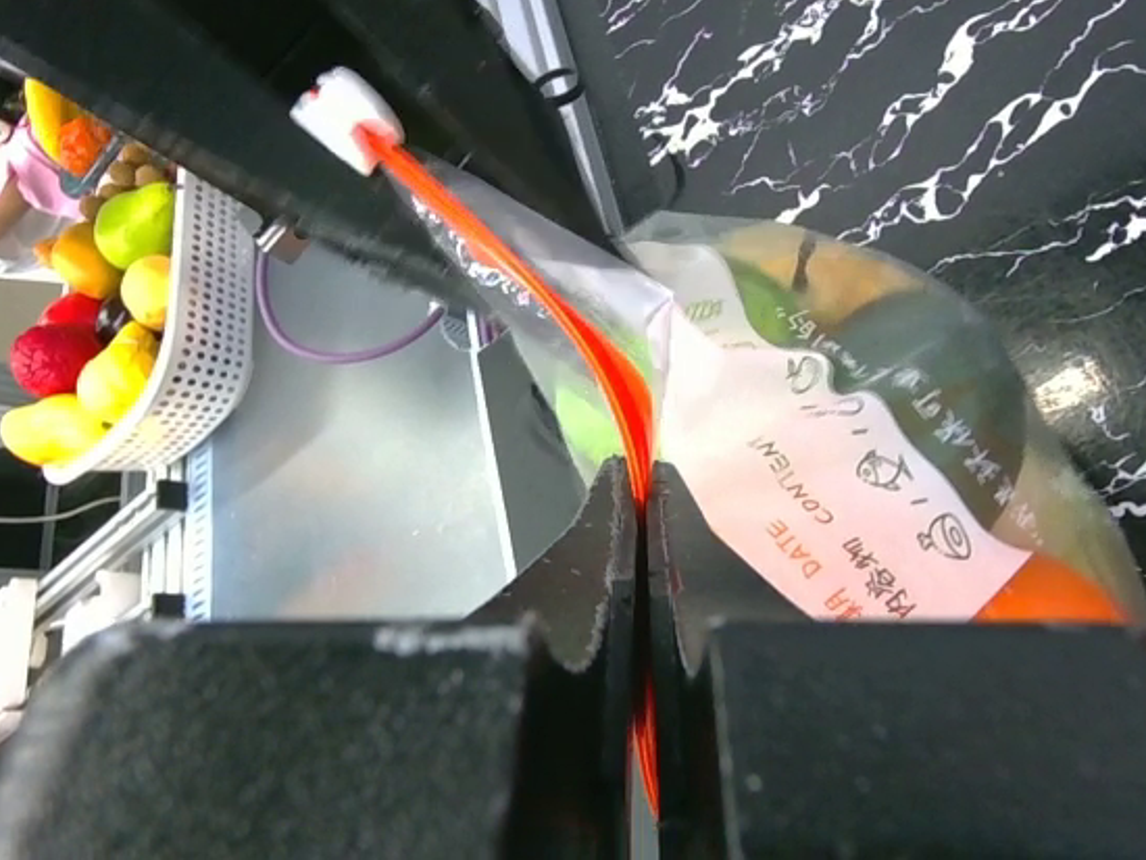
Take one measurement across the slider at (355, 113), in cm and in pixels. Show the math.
Real size: about 1.3 cm
Opposite edges: (326, 147), (376, 91)
Size in the image = sqrt((376 - 326)^2 + (147 - 91)^2) = 75 px
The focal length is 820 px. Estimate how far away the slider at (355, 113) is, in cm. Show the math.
Depth = focal length * real size / size in the image = 820 * 1.3 / 75 = 14.2 cm
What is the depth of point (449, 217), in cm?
14.6
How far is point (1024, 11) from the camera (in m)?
0.382
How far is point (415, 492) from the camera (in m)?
0.552
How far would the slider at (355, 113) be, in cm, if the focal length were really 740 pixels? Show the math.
Depth = focal length * real size / size in the image = 740 * 1.3 / 75 = 12.8 cm
